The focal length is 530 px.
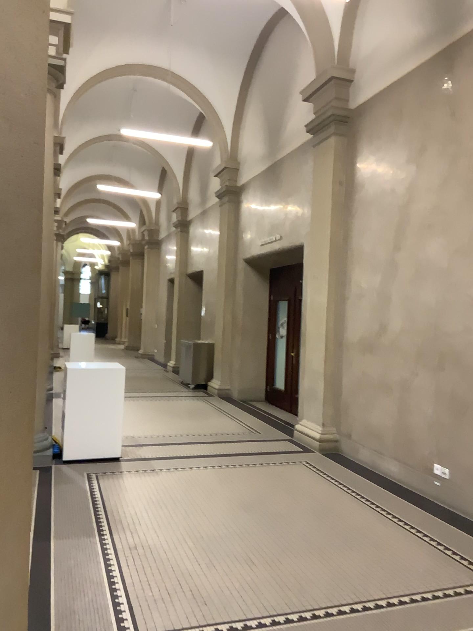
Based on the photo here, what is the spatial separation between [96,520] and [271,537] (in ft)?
4.33

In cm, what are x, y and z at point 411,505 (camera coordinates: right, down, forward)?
(157, 176, 473)

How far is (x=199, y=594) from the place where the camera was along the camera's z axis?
3.04 metres

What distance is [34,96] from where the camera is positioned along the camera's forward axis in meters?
1.61

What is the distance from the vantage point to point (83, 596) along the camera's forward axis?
9.69 feet

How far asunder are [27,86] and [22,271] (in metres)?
0.55

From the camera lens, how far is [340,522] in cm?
418

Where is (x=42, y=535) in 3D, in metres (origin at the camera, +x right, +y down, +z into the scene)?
(-1.36, 1.58, 3.70)

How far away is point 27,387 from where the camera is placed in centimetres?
158

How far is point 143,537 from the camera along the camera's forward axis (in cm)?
373

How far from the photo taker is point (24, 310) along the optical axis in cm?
156

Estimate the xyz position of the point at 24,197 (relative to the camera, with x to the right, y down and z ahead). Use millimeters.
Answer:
(-622, -328, 1557)

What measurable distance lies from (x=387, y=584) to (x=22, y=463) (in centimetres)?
262

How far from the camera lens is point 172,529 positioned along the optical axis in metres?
3.89

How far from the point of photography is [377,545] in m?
3.80
